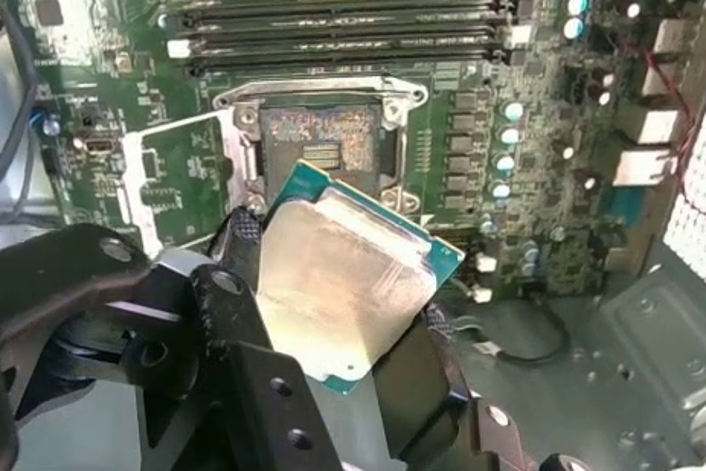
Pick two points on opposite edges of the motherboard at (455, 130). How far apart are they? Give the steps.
Physical span: about 30.1 cm
Endpoints: (40, 130), (680, 130)
Span in the image = 680 - 40 = 640 px
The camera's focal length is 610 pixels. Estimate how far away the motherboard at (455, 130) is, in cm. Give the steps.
Depth = focal length * physical span / span in the image = 610 * 30.1 / 640 = 28.7 cm
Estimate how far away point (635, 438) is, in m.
0.258
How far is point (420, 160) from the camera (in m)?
0.306
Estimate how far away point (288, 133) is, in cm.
29.7
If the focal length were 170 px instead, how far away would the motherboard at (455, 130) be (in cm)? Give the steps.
Depth = focal length * physical span / span in the image = 170 * 30.1 / 640 = 8.0 cm
